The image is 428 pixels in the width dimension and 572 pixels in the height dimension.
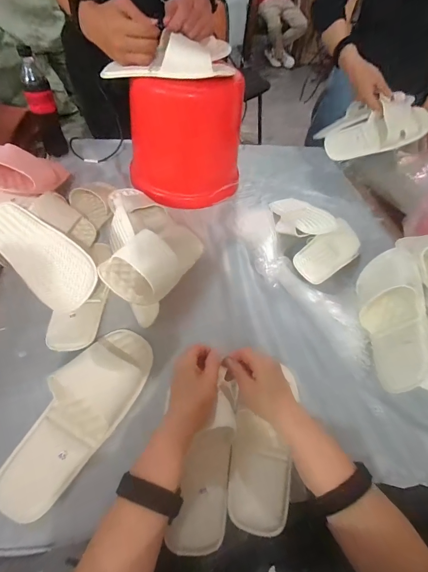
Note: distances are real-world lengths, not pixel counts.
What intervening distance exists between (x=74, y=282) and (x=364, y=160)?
0.936 meters

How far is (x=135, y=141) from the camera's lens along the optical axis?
0.728m

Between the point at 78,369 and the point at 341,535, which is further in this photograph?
the point at 78,369

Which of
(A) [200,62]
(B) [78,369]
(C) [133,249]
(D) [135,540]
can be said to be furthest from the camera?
(A) [200,62]

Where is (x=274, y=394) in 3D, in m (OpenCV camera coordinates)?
(0.076, 0.137, 0.371)

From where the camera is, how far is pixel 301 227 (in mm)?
635

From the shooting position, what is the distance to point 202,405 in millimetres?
370

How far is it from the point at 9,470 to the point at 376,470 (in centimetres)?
49.8

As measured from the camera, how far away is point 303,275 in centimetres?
59.9

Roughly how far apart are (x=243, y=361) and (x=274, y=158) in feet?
2.619

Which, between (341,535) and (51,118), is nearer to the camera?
(341,535)

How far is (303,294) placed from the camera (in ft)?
1.928

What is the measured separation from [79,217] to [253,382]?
47.7 centimetres

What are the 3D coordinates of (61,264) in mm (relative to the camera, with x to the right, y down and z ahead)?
(-246, -34, 479)

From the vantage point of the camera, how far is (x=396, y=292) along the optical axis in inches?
19.46

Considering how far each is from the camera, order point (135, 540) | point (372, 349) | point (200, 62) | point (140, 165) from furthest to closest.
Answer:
point (140, 165), point (200, 62), point (372, 349), point (135, 540)

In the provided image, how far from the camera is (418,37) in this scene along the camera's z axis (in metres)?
1.030

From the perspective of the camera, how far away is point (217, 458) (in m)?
0.390

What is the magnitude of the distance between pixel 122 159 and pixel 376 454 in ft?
2.945

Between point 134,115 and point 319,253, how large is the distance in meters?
0.508

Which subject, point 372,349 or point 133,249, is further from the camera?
point 372,349

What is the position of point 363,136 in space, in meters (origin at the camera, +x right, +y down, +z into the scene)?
(0.412, -0.412, 0.857)

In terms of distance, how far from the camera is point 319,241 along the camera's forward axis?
2.094 ft
